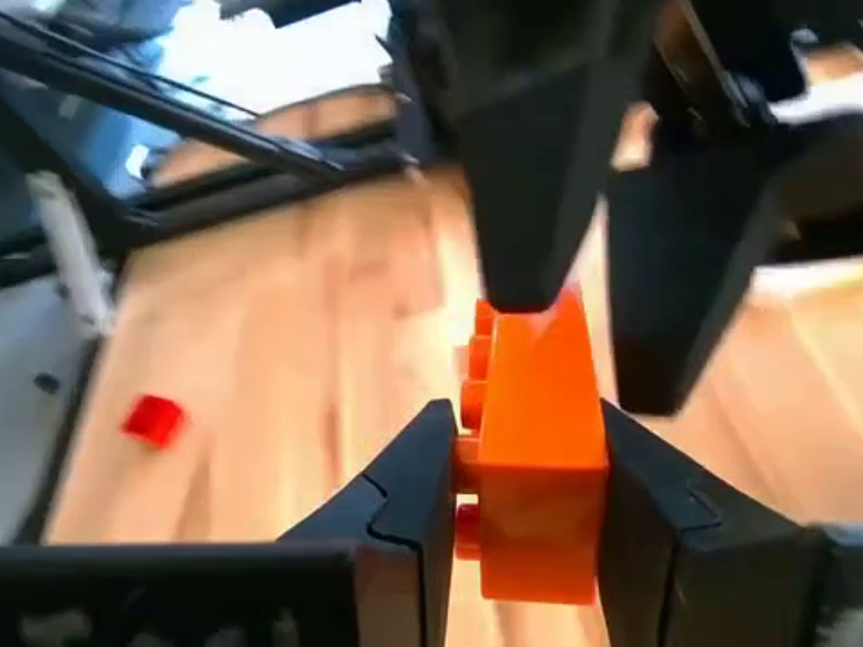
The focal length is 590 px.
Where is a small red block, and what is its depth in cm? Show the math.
Location: (153, 421)
Edges: (134, 409), (177, 431)
Size in the image = sqrt((177 - 134)^2 + (431 - 409)^2) = 48 px
Physical size ≈ 3.6 cm
Depth = focal length * physical size / size in the image = 590 * 3.6 / 48 = 44.2 cm
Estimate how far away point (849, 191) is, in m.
0.14
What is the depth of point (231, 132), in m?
0.52
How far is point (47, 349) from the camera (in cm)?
184.0
